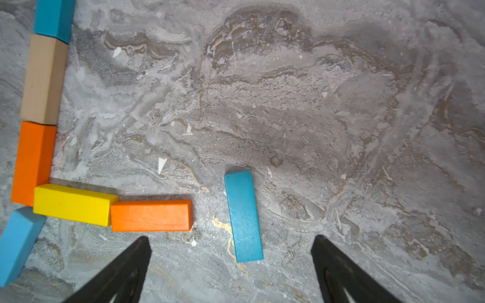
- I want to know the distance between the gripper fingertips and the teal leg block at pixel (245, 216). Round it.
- 9 cm
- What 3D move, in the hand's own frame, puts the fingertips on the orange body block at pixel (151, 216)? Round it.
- left 9 cm, then down 6 cm, then forward 7 cm
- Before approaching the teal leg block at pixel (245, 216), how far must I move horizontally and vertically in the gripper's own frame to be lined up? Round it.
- right 1 cm, then down 5 cm
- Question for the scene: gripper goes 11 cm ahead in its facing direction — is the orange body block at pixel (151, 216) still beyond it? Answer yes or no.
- no
